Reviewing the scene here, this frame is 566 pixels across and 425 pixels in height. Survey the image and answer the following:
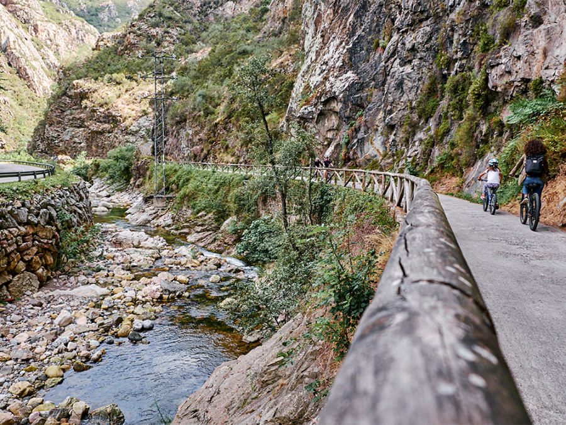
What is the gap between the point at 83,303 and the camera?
979cm

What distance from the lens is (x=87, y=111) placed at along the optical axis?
4847 cm

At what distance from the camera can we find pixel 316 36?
1102 inches

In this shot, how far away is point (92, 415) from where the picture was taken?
5.90 metres

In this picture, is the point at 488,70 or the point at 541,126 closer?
the point at 541,126

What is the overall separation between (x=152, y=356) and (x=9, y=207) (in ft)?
22.6

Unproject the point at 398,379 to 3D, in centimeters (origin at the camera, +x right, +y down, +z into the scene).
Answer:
(21, 30, 55)

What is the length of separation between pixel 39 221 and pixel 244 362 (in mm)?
9491

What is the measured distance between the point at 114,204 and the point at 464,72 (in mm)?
30500

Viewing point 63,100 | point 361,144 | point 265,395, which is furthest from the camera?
point 63,100

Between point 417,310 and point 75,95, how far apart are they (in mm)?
62092

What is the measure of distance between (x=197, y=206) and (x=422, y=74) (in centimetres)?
1714

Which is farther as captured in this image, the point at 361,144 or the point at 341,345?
the point at 361,144

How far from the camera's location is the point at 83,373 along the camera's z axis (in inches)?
281

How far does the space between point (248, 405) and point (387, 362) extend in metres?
4.87

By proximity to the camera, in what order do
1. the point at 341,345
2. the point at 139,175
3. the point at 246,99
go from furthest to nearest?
the point at 139,175 → the point at 246,99 → the point at 341,345

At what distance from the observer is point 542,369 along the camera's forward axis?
2070 millimetres

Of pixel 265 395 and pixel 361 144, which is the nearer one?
pixel 265 395

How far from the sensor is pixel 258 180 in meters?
12.9

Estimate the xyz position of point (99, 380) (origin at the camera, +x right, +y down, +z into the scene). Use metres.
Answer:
(-4.17, 3.82, 6.96)

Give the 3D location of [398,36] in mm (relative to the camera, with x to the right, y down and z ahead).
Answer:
(7109, -10848, 18859)

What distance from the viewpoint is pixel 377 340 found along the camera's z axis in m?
0.69

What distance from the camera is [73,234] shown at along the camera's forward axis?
13.3m
